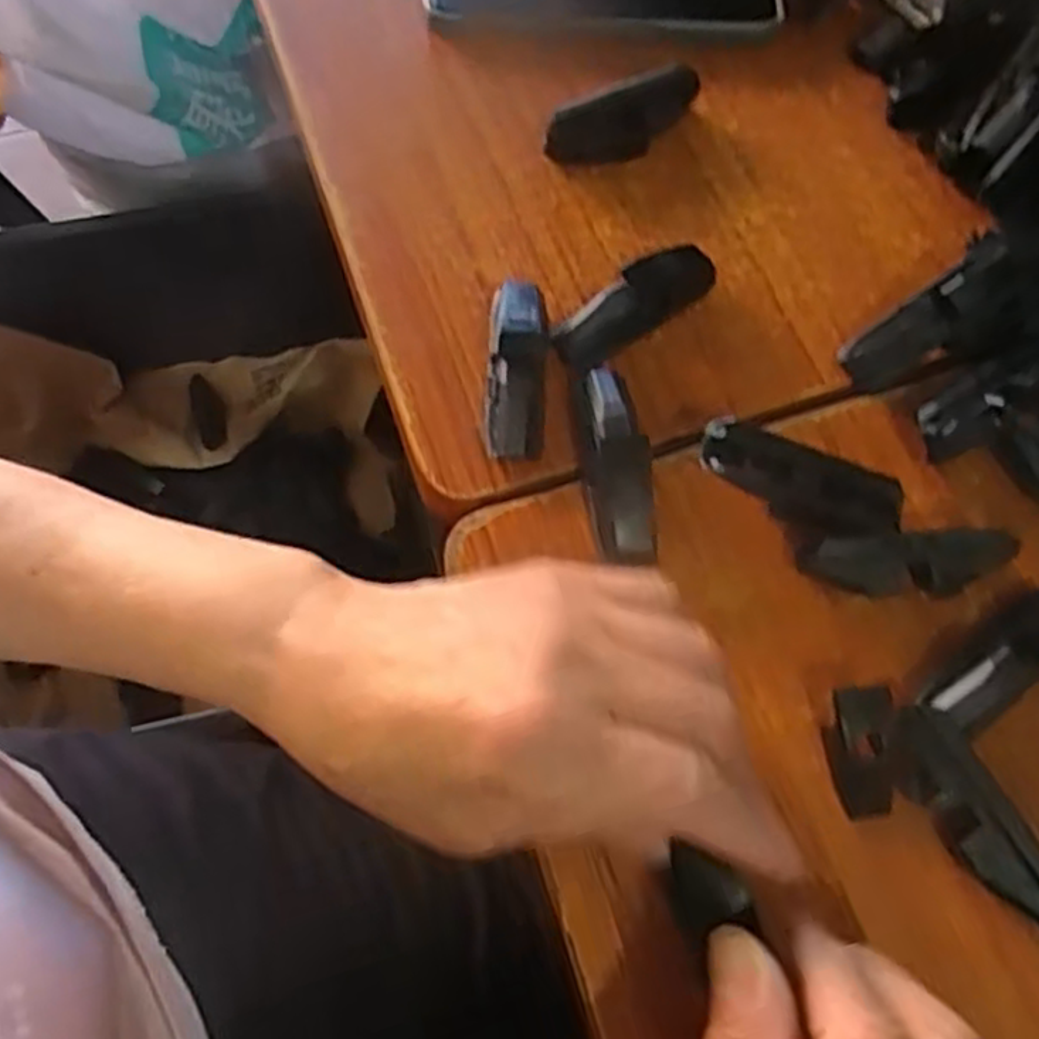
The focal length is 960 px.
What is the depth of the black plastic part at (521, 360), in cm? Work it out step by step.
Endpoints: (523, 280), (510, 462)
Physical span ~ 6.8 cm
Apparent span = sqrt((523 - 510)**2 + (462 - 280)**2) = 182 px
Depth = focal length * physical span / apparent span = 960 * 6.8 / 182 = 35.9 cm
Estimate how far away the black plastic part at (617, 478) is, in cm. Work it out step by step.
Endpoints: (608, 366), (623, 565)
Physical span ~ 7.1 cm
Apparent span = sqrt((623 - 608)**2 + (565 - 366)**2) = 200 px
Depth = focal length * physical span / apparent span = 960 * 7.1 / 200 = 34.1 cm
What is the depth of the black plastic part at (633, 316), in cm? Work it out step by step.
Endpoints: (557, 354), (706, 254)
Physical span ~ 7.0 cm
Apparent span = sqrt((706 - 557)**2 + (354 - 254)**2) = 179 px
Depth = focal length * physical span / apparent span = 960 * 7.0 / 179 = 37.5 cm
